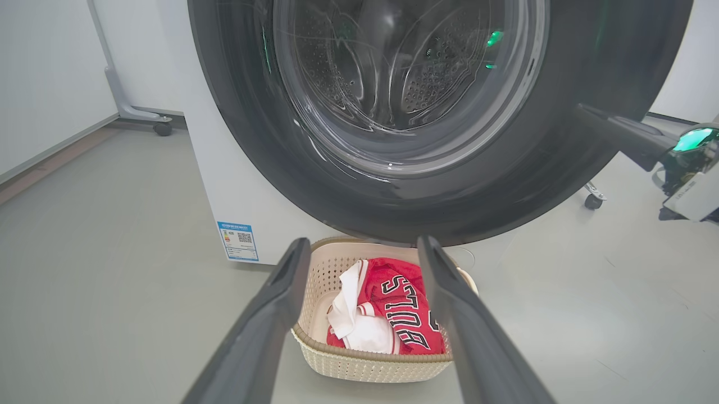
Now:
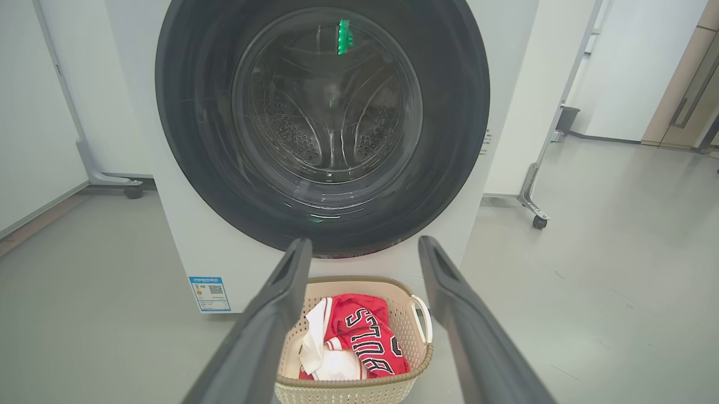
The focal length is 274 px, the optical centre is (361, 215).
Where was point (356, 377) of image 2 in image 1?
[388, 348]
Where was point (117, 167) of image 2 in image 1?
[147, 101]
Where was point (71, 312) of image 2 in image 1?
[98, 247]
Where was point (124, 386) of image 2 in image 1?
[150, 327]
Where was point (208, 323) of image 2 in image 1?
[234, 271]
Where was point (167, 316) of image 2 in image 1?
[195, 260]
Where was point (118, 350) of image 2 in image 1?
[145, 290]
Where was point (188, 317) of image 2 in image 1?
[215, 263]
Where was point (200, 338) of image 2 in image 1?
[227, 285]
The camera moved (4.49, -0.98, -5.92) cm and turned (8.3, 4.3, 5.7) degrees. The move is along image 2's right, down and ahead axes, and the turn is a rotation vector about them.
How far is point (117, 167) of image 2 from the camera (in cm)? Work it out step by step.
Same point in image 1: (147, 101)
Lens distortion: too large to triangulate
Estimated depth ≈ 100.8 cm
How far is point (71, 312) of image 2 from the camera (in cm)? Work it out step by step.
Same point in image 1: (98, 247)
Lens distortion: too large to triangulate
Estimated depth ≈ 51.2 cm
